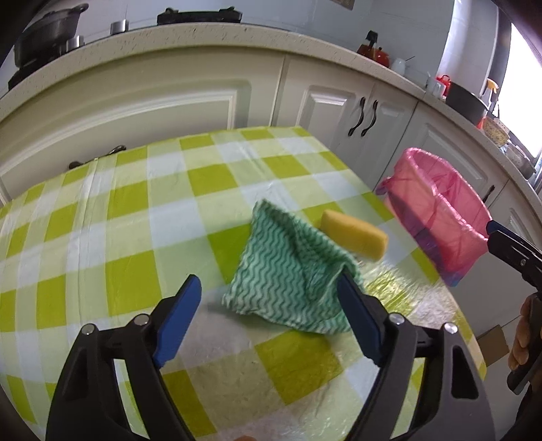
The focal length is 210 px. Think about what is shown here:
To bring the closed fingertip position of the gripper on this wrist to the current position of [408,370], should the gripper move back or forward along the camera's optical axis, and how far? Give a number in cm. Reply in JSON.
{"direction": "back", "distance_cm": 8.8}

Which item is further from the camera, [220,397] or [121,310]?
[121,310]

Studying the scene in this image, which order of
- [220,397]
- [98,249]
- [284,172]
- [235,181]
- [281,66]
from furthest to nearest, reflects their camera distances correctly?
[281,66], [284,172], [235,181], [98,249], [220,397]

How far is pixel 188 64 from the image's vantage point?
0.792 feet

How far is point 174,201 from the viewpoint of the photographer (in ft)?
0.73

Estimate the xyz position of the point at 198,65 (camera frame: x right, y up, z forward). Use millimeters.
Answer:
(-116, 254, 252)

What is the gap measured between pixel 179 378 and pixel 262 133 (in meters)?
0.38

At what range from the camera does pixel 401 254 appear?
22.8cm

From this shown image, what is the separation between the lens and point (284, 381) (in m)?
0.12

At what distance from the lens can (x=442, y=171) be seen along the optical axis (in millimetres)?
329

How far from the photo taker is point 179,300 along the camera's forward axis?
83 millimetres

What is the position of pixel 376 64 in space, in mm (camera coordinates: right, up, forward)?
(253, 379, 343)

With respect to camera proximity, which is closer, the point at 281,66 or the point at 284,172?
the point at 284,172

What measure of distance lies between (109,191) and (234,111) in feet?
0.87

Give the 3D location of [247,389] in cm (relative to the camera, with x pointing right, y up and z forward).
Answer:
(-1.7, -12.2, 11.7)

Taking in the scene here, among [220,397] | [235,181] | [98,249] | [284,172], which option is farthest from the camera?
[284,172]

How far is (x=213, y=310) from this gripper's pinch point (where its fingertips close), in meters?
0.06

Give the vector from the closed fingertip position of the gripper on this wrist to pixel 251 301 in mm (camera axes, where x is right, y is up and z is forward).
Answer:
(-15, -27, 27)

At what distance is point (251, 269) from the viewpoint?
172mm

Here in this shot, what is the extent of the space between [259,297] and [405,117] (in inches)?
31.89

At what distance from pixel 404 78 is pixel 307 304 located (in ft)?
2.17

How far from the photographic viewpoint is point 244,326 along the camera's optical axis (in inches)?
5.94

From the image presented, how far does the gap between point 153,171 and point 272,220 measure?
0.612ft

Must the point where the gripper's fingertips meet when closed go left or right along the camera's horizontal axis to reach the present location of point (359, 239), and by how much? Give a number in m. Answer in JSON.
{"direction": "right", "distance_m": 0.079}

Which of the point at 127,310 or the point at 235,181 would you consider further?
the point at 235,181

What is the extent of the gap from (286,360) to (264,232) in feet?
0.37

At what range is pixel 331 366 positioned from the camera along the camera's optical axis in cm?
13.7
